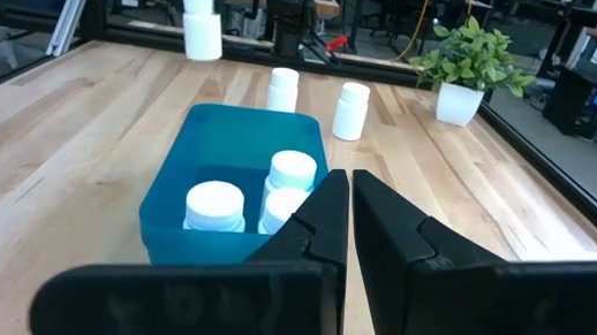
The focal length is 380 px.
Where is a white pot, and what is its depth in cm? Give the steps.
Location: (458, 100)
Endpoints: (437, 100), (476, 109)
Size in the image = √((476 − 437)² + (109 − 100)²) = 40 px
Physical size ≈ 6.2 cm
Distance from the camera = focal length × physical size ÷ size in the image = 380 × 6.2 ÷ 40 = 58.9 cm
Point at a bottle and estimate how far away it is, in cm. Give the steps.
Location: (350, 114)
Endpoints: (344, 140), (357, 83)
Size in the image = √((357 − 344)² + (140 − 83)²) = 58 px
Physical size ≈ 7.7 cm
Distance from the camera = focal length × physical size ÷ size in the image = 380 × 7.7 ÷ 58 = 50.4 cm
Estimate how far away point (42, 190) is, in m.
0.315
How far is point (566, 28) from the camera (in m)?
3.511
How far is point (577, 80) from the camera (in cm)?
311.1
